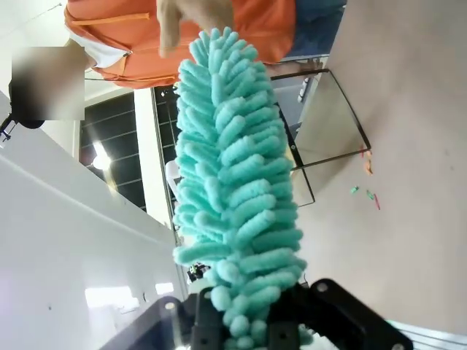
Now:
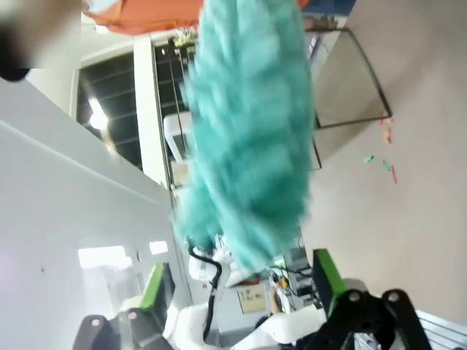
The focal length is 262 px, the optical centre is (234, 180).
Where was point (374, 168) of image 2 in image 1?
[359, 197]
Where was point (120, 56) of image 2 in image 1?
[121, 96]
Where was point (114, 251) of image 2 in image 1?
[120, 292]
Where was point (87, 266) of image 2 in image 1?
[94, 305]
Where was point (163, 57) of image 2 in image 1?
[162, 98]
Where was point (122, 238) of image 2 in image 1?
[128, 277]
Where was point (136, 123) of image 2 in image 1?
[139, 164]
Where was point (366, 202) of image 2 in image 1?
[356, 230]
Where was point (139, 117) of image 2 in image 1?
[141, 158]
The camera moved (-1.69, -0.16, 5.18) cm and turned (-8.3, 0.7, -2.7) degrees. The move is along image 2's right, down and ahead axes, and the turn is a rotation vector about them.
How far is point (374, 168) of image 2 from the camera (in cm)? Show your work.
In image 1: (359, 197)
Lens distortion: too large to triangulate
Estimated depth ≈ 49.2 cm
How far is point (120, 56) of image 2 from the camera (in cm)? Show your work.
In image 1: (121, 96)
Lens distortion: too large to triangulate
Estimated depth ≈ 529.5 cm
